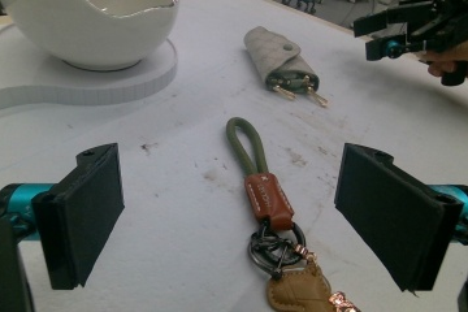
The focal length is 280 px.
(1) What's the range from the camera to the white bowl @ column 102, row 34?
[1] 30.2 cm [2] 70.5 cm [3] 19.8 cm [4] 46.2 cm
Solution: 3
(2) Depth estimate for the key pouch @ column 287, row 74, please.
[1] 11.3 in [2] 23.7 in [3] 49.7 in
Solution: 1
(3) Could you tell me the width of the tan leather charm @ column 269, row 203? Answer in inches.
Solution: 0.9 in
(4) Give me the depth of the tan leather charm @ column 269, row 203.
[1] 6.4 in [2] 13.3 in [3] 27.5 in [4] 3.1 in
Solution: 1
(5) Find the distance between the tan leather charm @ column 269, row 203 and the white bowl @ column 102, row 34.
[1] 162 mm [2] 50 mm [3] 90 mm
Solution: 1
